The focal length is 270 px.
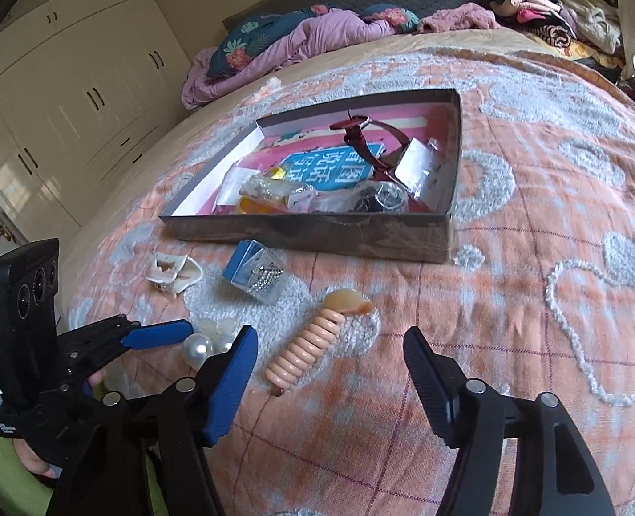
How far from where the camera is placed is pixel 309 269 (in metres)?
0.20

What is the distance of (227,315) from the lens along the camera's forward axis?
20.4 cm

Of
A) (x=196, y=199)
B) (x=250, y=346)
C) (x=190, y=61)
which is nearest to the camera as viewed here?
(x=250, y=346)

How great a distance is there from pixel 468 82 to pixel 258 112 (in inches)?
17.87

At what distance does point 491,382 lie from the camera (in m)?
0.10

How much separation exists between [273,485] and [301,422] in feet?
0.14

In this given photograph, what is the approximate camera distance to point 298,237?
0.643ft

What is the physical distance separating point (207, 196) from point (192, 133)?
687 millimetres

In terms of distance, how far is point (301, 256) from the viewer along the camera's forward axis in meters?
0.21

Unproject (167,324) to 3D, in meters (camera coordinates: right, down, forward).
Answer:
(-0.117, 0.051, 0.185)

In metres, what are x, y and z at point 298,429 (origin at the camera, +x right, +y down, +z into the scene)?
(-0.011, 0.093, 0.128)

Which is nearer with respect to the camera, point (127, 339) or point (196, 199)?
point (127, 339)

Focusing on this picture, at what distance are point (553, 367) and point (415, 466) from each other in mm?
83

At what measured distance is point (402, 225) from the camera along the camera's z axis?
0.14m

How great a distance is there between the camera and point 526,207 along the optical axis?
146mm

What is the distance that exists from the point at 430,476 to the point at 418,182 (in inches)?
7.06

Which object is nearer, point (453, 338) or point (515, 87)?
point (453, 338)

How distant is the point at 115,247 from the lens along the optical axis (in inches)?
16.09

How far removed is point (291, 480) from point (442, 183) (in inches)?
8.60

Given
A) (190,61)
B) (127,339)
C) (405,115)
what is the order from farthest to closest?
(190,61) → (405,115) → (127,339)

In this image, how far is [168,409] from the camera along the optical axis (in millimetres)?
64

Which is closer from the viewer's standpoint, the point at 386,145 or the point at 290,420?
the point at 290,420

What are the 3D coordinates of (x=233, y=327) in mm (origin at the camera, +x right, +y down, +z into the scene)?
(-61, 50, 186)
